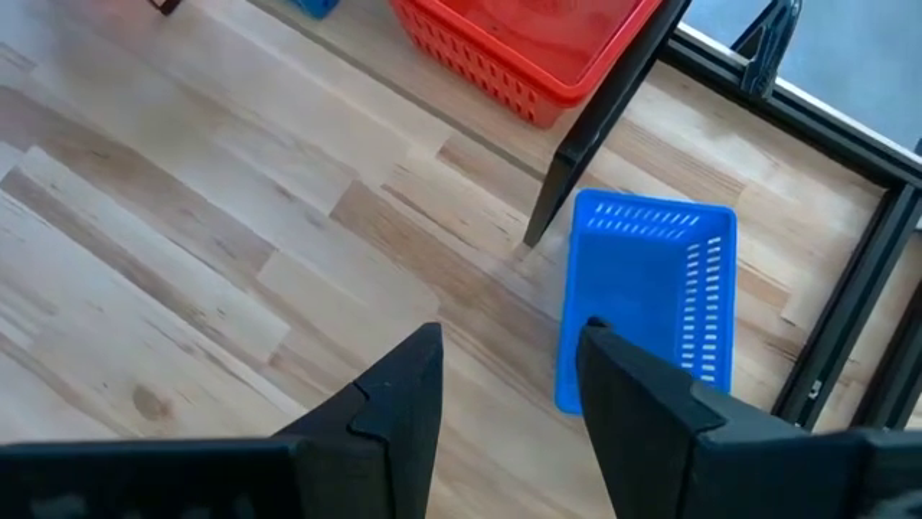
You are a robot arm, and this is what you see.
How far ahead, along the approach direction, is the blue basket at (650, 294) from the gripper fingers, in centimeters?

Close to 24.4 cm.

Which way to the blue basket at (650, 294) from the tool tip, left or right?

From what I can see, right.

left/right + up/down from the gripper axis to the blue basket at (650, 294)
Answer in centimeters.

The gripper should go 13.3 cm right and 10.0 cm down.

